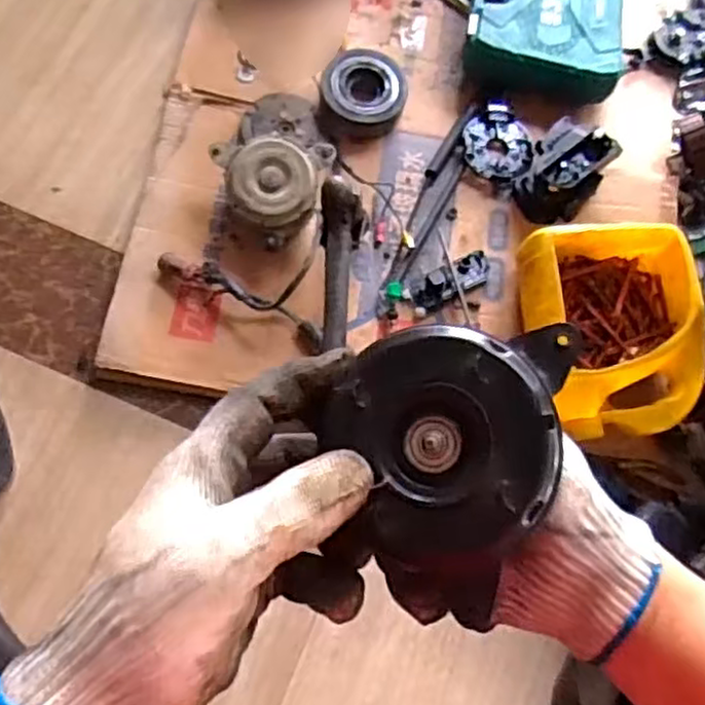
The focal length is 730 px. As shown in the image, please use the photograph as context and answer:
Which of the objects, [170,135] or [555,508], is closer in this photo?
[555,508]

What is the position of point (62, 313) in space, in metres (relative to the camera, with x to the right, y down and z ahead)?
(-0.321, -0.043, 0.804)

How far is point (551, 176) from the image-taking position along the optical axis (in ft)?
2.701

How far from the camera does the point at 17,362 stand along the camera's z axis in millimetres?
776

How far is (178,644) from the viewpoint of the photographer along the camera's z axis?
0.231 meters

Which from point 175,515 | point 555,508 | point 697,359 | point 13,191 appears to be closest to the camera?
point 175,515

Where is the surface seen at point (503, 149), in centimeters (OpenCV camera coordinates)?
(18.4, -24.8, 88.9)

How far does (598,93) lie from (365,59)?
0.943 ft

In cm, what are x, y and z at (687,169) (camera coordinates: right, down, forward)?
(42.5, -23.3, 92.4)

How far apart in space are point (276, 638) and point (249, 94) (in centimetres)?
62.8

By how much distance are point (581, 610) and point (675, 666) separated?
4.1 centimetres

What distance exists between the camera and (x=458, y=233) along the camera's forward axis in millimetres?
862

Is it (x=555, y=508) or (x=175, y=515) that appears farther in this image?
(x=555, y=508)

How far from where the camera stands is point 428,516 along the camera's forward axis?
280 mm

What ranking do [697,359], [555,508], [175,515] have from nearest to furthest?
[175,515]
[555,508]
[697,359]

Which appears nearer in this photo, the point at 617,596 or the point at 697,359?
the point at 617,596

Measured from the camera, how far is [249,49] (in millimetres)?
924

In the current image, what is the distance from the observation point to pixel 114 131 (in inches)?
34.56

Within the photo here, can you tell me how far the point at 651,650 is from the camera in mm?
304

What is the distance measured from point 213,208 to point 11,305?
9.72 inches

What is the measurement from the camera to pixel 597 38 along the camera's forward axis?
90.2 centimetres

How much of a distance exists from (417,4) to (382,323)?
0.458 metres

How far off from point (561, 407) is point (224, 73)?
569 mm
